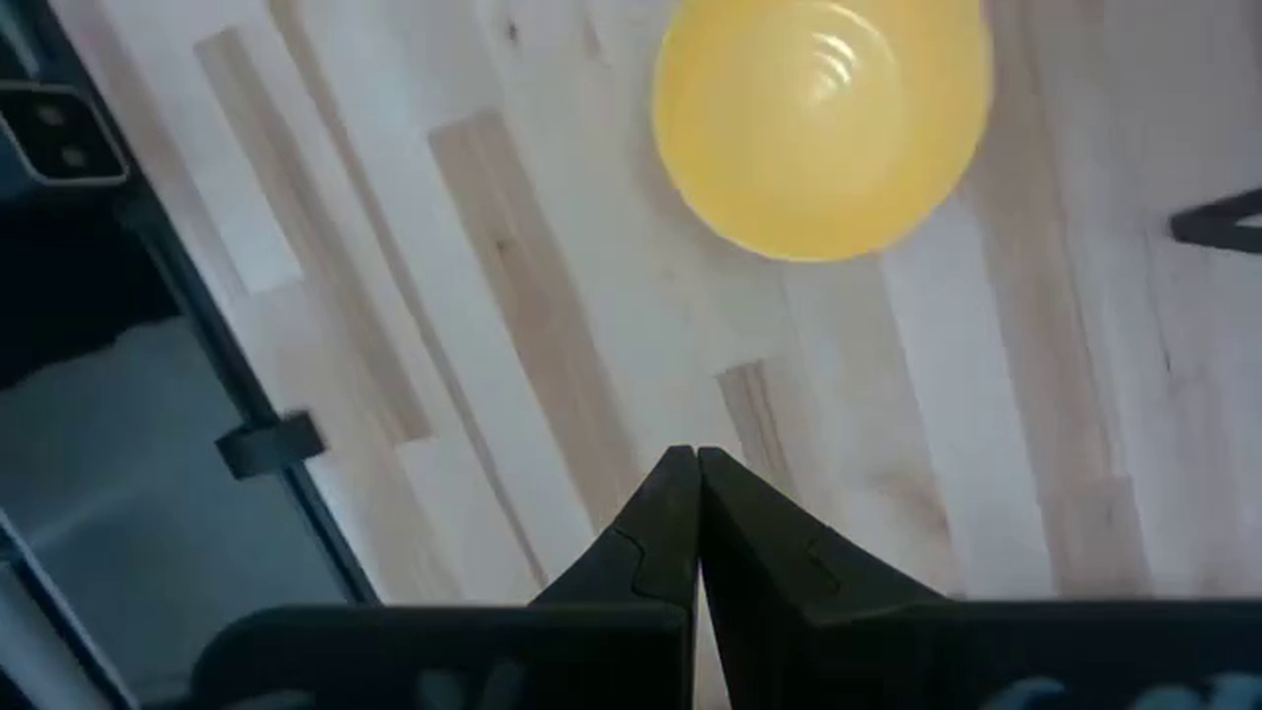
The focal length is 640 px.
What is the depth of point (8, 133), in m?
0.258
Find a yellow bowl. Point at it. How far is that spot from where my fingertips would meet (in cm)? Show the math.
Where the fingertips would meet: at (695, 469), depth ≈ 10.9 cm
Yellow bowl: at (823, 119), depth ≈ 27.0 cm
Ahead = object depth − fingertip depth = 27.0 − 10.9 = 16.1 cm
Right of the fingertips ≈ 7.0 cm
Down from the fingertips ≈ -12.1 cm
Straight-line distance = √(ahead² + right² + down²) = √(16.1² + 7.0² + (-12.1)²) = 21.3 cm
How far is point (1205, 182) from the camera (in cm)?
27.0
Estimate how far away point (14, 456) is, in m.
0.369
